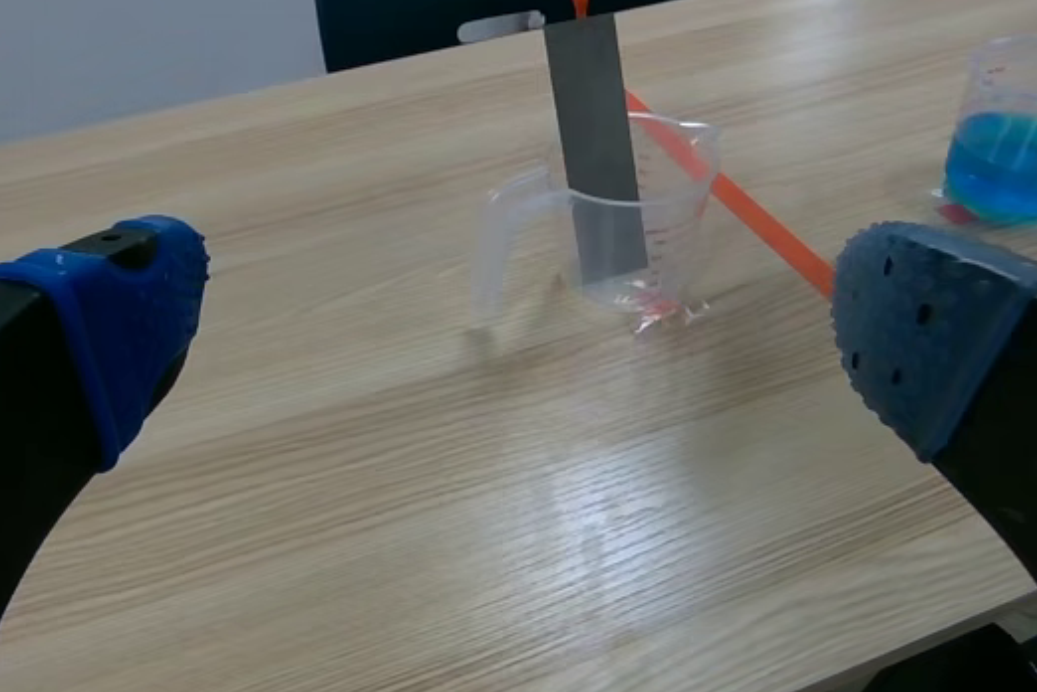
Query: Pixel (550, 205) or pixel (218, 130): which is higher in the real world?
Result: pixel (550, 205)
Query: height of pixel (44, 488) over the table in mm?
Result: 239
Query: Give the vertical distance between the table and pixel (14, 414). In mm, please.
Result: 250
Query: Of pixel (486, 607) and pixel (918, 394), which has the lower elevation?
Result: pixel (486, 607)
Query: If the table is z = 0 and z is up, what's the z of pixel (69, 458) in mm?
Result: 238
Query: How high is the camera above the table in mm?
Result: 308
